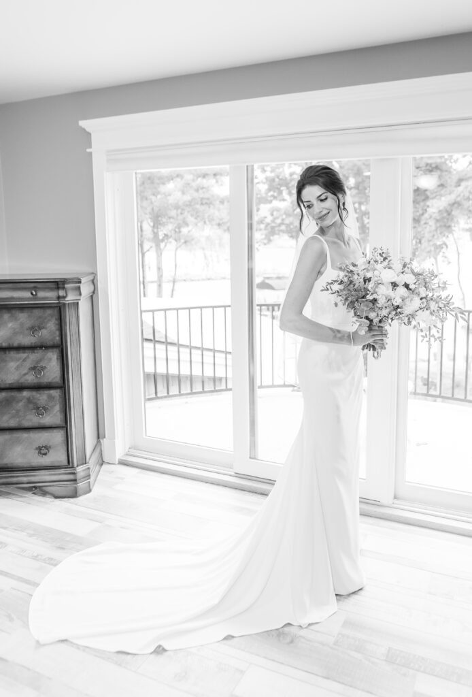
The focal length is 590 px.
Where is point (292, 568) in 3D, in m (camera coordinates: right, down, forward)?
(0.22, 0.88, 2.34)

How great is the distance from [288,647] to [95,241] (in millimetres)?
2646

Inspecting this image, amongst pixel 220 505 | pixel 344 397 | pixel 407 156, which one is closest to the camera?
pixel 344 397

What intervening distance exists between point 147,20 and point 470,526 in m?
2.85

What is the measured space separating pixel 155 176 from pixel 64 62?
0.83 meters

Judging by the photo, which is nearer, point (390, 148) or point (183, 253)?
point (390, 148)

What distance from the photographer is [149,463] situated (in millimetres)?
3902

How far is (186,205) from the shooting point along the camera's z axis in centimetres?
362

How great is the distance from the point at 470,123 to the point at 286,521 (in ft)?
6.37

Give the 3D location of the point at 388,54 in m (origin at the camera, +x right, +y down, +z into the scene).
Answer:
(0.72, -1.39, 2.77)

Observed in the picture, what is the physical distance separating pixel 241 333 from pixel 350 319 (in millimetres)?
1165

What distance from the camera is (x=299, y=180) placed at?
8.05ft

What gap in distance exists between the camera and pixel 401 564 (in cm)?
274

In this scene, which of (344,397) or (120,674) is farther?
(344,397)

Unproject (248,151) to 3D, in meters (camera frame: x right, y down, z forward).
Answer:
(0.07, -1.07, 3.19)

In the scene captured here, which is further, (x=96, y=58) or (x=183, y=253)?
(x=183, y=253)

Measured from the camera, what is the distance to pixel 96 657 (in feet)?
6.95

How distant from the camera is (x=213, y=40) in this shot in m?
2.74

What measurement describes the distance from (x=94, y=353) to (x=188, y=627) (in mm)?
2097

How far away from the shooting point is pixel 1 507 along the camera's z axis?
338cm

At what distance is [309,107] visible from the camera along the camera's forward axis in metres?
2.95

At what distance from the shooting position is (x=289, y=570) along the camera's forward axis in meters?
2.35

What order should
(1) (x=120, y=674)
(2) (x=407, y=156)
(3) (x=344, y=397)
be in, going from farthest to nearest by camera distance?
(2) (x=407, y=156)
(3) (x=344, y=397)
(1) (x=120, y=674)
